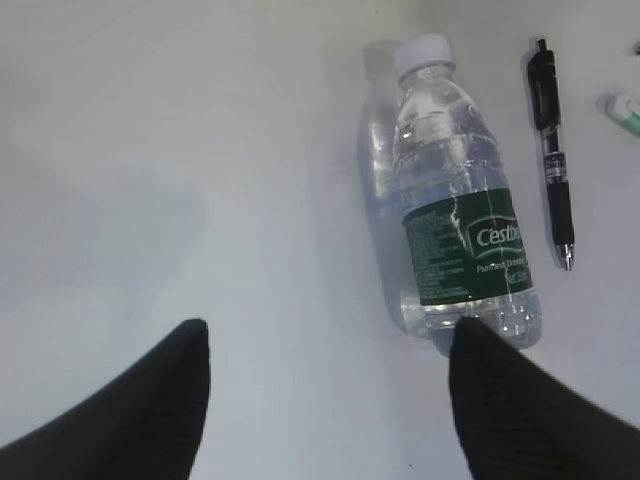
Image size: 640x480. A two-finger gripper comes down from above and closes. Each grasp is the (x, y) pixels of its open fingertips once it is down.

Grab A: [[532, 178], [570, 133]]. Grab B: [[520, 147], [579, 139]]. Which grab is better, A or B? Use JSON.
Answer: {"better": "B", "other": "slips"}

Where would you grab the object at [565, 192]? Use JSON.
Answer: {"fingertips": [[525, 155], [577, 151]]}

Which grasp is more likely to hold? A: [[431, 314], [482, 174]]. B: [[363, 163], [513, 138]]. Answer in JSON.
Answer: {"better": "B", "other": "too_narrow"}

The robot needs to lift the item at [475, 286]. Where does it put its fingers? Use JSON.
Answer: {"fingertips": [[380, 204], [511, 180]]}

